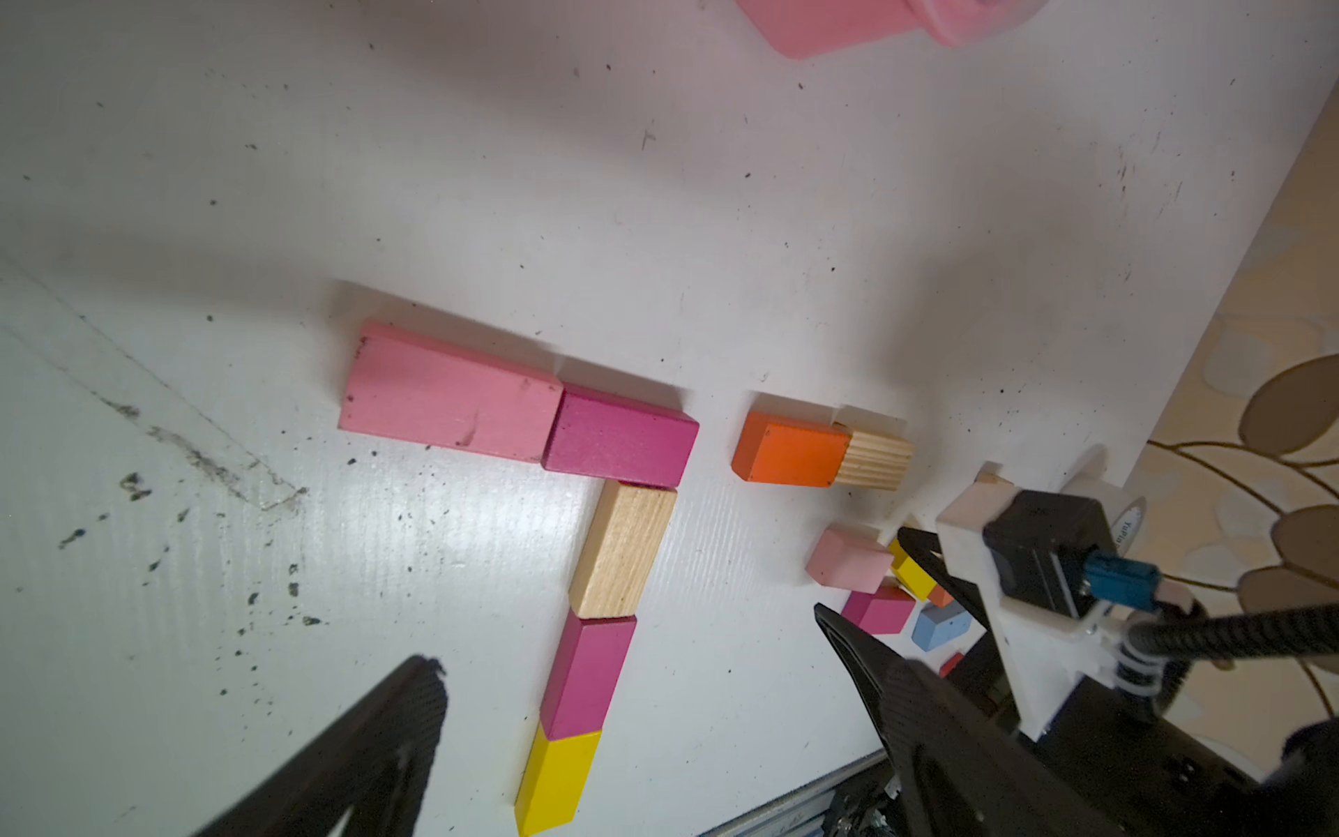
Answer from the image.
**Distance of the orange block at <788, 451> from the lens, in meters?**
About 0.227 m.

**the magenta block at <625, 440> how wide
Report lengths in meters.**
About 0.031 m.

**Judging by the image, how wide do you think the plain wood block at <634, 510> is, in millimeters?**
About 32 mm.

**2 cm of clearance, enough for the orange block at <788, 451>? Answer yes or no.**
No.

